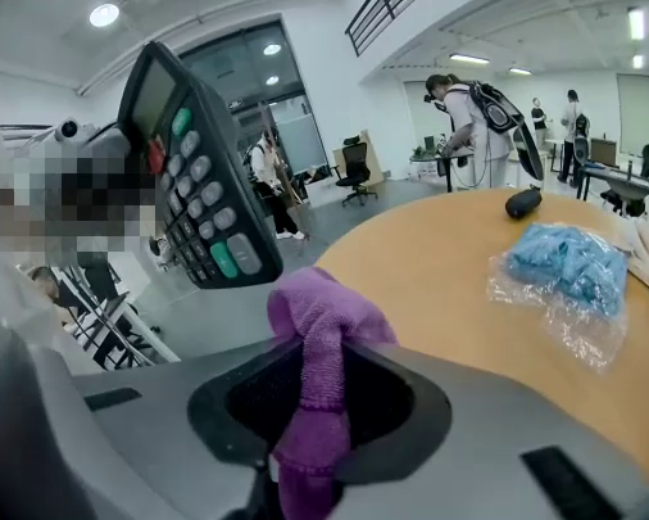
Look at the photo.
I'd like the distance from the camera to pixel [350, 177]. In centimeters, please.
Around 320.2 centimeters.

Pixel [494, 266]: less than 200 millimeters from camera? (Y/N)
N.

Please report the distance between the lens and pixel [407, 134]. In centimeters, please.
Around 399.2 centimeters.

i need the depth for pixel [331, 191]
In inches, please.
Around 153.1 inches.

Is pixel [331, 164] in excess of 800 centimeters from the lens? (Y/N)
N.

